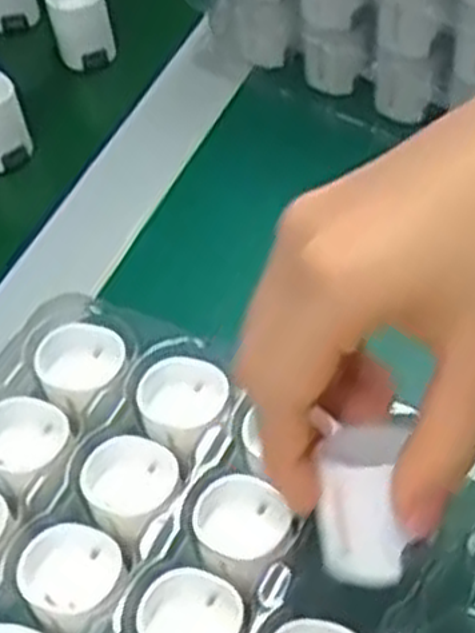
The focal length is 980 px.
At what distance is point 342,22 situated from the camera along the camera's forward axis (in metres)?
0.462

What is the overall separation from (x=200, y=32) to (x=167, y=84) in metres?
0.030

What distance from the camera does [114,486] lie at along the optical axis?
0.336 m

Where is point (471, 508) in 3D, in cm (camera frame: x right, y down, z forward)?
(8.4, 6.9, 34.3)

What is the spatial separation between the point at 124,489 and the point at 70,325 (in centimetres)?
6.5

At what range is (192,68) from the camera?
1.674 ft

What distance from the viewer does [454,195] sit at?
0.237 meters

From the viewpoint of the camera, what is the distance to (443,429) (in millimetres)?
243

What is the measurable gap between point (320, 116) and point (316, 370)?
0.888 ft

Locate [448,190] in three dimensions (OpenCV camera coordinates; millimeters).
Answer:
(51, -30, 237)

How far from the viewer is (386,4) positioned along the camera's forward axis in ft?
1.442

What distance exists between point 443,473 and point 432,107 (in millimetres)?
256

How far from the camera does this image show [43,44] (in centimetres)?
56.9

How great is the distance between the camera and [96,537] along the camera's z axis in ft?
1.044

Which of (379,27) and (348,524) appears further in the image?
(379,27)

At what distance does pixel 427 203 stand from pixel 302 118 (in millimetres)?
267

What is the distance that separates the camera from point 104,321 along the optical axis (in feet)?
1.191

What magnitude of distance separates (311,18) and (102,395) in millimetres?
223

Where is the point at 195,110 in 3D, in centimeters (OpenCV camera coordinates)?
(-1.9, -10.0, 50.1)
